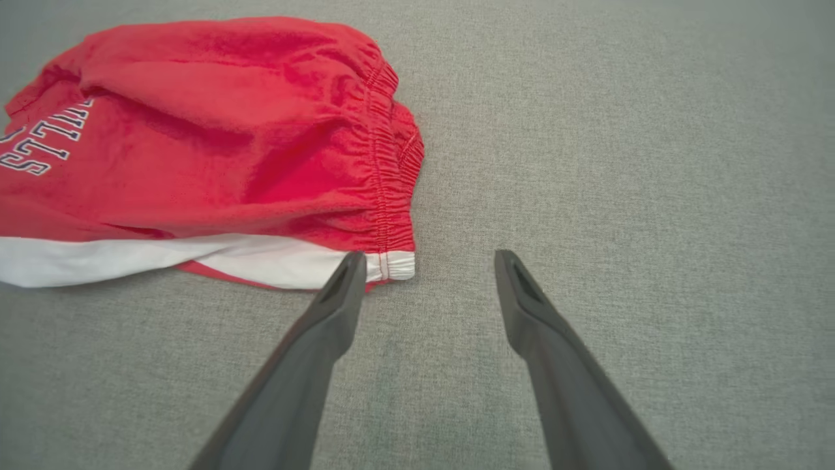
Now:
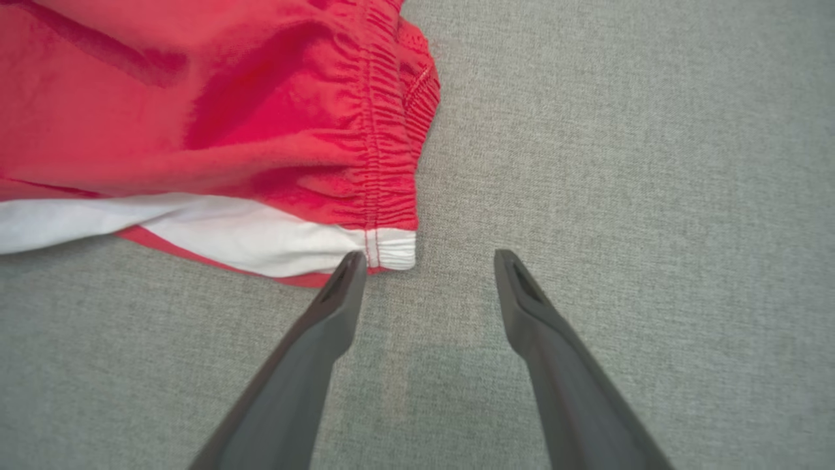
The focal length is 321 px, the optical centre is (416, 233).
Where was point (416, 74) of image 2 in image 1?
[406, 139]
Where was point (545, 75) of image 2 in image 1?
[500, 133]
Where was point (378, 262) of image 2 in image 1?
[388, 276]
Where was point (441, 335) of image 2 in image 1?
[437, 327]
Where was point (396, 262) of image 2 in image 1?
[402, 275]
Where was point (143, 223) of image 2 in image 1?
[198, 258]
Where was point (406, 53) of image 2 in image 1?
[398, 125]
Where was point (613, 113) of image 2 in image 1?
[552, 157]
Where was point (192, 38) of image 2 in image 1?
[260, 123]
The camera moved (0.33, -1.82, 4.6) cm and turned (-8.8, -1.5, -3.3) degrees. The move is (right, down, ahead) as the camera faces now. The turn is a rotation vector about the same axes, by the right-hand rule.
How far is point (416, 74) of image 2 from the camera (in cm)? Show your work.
In image 1: (406, 139)
Lens distortion: small
With the camera's turn undone = (406, 139) rotated by (8.8, 1.5, 3.3) degrees = (421, 82)
Shift in y = 82 - 74 = 8 px, too small to triangulate
Estimated depth ~ 13.9 cm
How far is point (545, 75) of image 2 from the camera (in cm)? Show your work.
In image 1: (500, 133)
Lens distortion: small
With the camera's turn undone = (500, 133) rotated by (8.8, 1.5, 3.3) degrees = (522, 80)
Shift in x = 522 - 545 = -23 px
Pixels from centre = 522 - 416 = 106 px
Depth = (focal length * move right - pixels from centre * move ahead) / shift = (321 * 0.33 - 106 * 4.6) / (-23) = (105.93 - 487.6) / (-23) = -381.67 / (-23) = 16.6 cm
